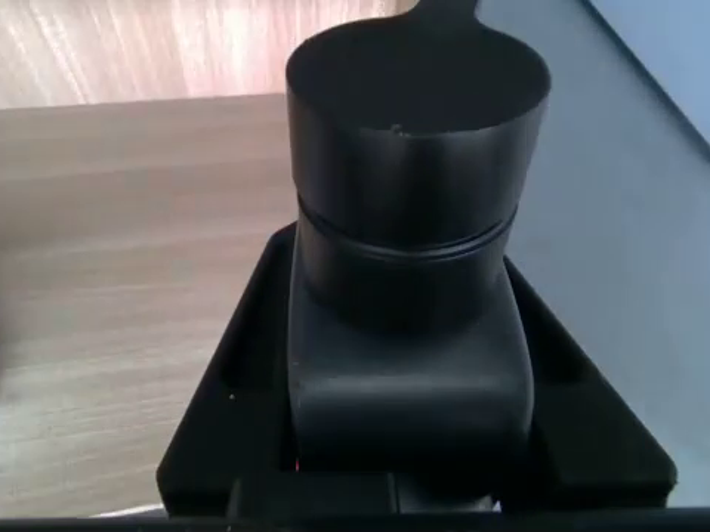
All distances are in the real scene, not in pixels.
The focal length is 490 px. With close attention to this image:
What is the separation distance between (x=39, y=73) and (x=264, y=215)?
0.30 m

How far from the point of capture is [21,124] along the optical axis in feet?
1.88

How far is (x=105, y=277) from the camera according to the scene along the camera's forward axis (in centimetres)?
49.8

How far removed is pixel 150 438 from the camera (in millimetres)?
427

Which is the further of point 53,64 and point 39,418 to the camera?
point 53,64

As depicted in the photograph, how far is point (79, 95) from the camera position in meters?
0.57

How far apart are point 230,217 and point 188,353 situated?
0.17 m

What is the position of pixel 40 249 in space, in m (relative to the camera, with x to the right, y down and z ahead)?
(-0.335, -0.018, 0.503)

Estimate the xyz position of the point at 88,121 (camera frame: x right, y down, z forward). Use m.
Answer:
(-0.331, -0.179, 0.586)

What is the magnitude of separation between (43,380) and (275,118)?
40.3 cm

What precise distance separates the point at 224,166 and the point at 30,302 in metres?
0.26

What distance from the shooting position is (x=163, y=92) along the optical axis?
0.60 meters

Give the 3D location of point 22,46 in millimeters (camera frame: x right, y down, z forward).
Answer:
(-359, -238, 506)

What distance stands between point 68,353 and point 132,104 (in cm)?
33.4

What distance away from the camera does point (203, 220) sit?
55.3cm

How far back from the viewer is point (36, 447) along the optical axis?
1.338 feet

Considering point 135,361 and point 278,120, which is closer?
point 135,361

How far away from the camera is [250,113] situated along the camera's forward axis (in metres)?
0.63

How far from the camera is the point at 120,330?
472 millimetres

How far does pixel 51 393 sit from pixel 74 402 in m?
0.02

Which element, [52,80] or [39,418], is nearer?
[39,418]
